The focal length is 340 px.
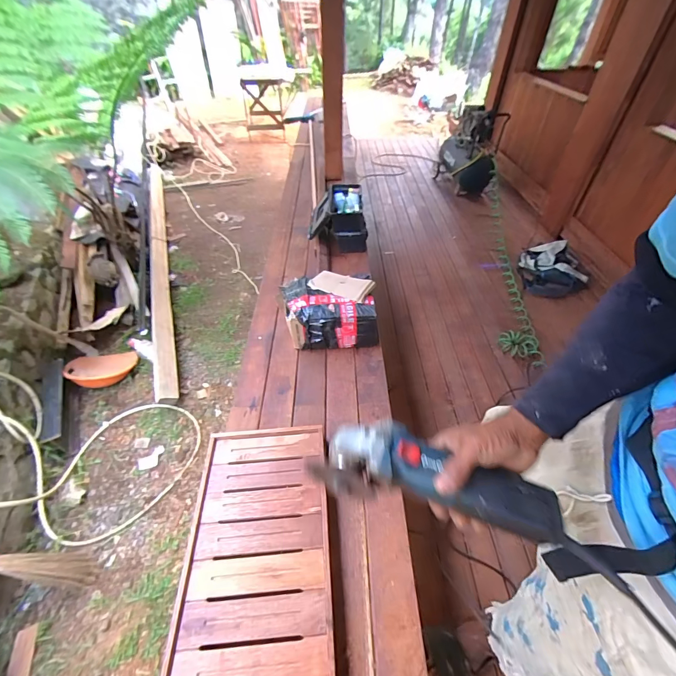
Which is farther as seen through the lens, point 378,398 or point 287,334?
point 287,334

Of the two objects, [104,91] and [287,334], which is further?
[104,91]

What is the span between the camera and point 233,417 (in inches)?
36.11

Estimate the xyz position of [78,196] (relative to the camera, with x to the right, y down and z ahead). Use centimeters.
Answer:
(-146.7, -80.3, 195.3)

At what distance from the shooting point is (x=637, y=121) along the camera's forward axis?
154.3cm

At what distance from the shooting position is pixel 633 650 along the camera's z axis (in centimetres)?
35.4

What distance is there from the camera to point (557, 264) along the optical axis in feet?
5.827

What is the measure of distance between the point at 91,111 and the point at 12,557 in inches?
73.51

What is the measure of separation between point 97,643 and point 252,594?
116.6cm

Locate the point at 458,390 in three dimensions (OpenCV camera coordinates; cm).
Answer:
(50.2, 21.6, 141.3)

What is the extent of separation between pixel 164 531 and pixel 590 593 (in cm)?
166.4

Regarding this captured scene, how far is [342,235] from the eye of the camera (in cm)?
136.9

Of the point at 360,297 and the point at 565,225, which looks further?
the point at 565,225

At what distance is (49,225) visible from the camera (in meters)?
2.167

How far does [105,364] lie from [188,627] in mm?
1778

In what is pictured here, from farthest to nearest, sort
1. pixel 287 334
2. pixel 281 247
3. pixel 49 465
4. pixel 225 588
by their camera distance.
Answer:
1. pixel 49 465
2. pixel 281 247
3. pixel 287 334
4. pixel 225 588

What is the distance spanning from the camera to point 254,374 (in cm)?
101.0

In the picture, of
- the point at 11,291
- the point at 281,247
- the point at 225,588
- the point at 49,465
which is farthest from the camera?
the point at 11,291

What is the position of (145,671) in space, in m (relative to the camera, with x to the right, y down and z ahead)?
(-0.688, 1.194, 1.240)

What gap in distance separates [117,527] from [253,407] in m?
1.181

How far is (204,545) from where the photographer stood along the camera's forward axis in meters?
0.666

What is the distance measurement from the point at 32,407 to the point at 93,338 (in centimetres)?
48.6

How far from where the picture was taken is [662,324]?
32.6cm
